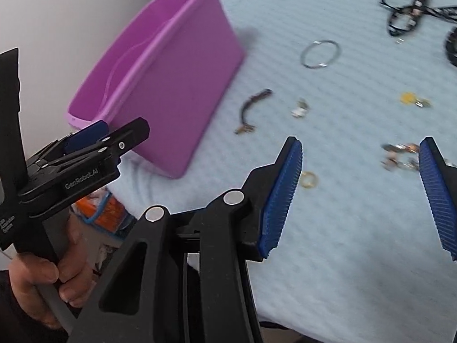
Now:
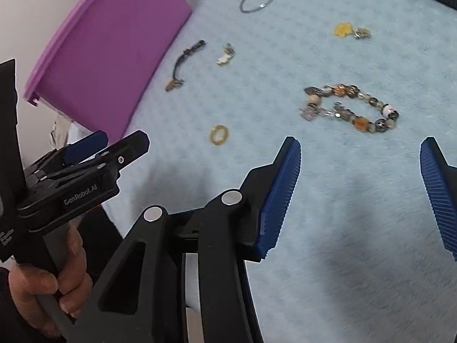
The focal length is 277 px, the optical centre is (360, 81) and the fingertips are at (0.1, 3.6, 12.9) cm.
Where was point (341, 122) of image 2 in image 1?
[415, 172]
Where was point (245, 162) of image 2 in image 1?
[337, 202]
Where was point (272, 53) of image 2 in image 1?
[348, 113]
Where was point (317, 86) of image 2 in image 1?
[393, 144]
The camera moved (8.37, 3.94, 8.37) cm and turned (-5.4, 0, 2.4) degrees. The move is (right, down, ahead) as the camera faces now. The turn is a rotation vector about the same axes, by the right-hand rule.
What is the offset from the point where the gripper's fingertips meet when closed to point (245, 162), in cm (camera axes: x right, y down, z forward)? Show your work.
In image 1: (337, 202)
Lens distortion: too large to triangulate
Depth by eye ≈ 22.8 cm
Right of the camera ≈ -10.4 cm
Down from the camera ≈ 7.4 cm
From the fingertips = (right, down, depth) - fingertips = (-10.4, 7.4, 22.8) - (0.1, 3.6, 12.9) = (-10.5, 3.8, 9.9) cm
Between the fingers? no
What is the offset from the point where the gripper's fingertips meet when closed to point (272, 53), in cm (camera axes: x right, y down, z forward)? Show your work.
In image 1: (348, 113)
Lens distortion: small
With the camera's turn undone = (348, 113) rotated by (5.4, 0, -2.4) degrees = (349, 87)
Disparity in x = 349 - 272 = 77 px
Pixels from centre = 349 - 360 = -11 px
Depth = (focal length * move right - pixels from centre * move ahead) / disparity = (277 * 8.37 - (-11) * 8.37) / 77 = (2318.49 - (-92.07)) / 77 = 2410.56 / 77 = 31.3 cm
Right of the camera ≈ -10.3 cm
Down from the camera ≈ -3.3 cm
From the fingertips = (right, down, depth) - fingertips = (-10.3, -3.3, 31.3) - (0.1, 3.6, 12.9) = (-10.4, -6.9, 18.4) cm
Between the fingers? no
